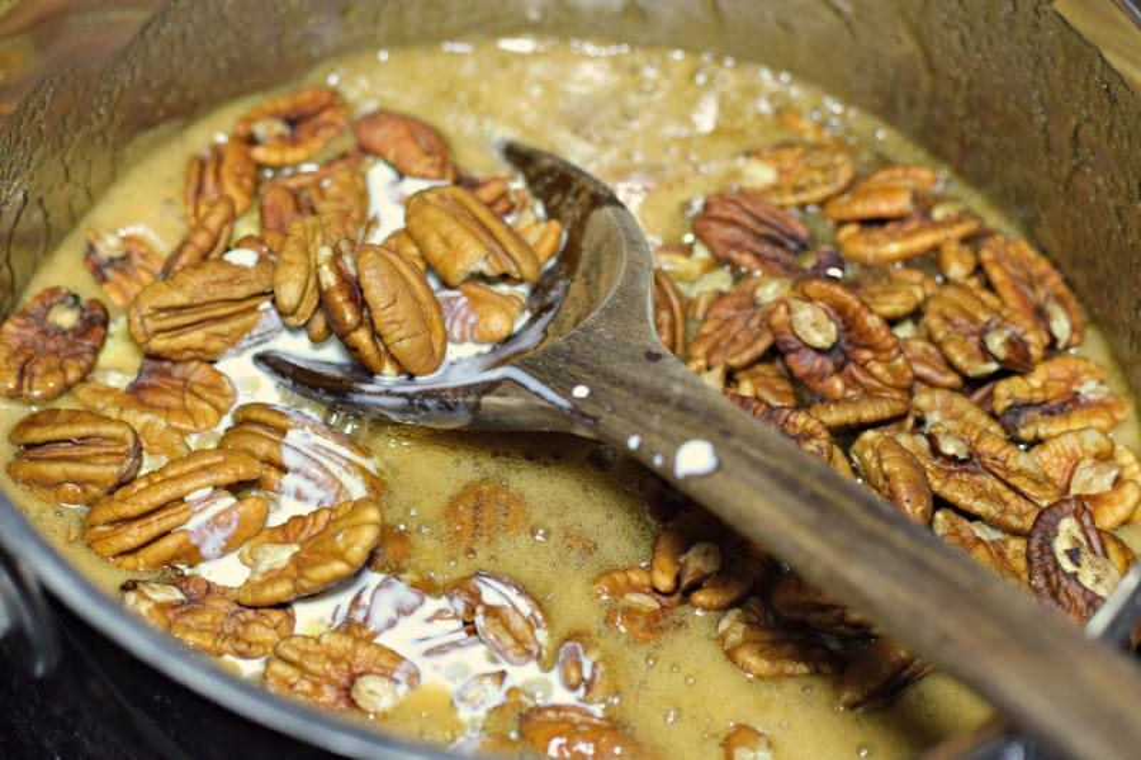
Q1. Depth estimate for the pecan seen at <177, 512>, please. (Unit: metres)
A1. 0.335

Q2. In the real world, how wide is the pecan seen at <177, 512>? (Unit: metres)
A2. 0.017

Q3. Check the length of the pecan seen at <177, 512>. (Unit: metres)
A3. 0.032

